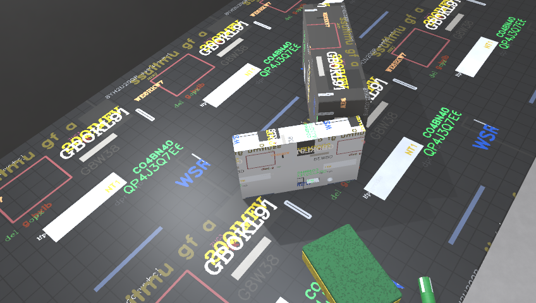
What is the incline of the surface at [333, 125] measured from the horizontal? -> 0°.
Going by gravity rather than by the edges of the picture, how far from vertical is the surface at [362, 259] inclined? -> 90°.
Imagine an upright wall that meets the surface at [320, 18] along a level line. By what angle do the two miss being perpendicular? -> 0°.
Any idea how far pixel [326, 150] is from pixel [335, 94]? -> 7 cm.
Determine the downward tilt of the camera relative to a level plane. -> 50°.
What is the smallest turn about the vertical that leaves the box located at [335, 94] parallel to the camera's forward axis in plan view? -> 1°.
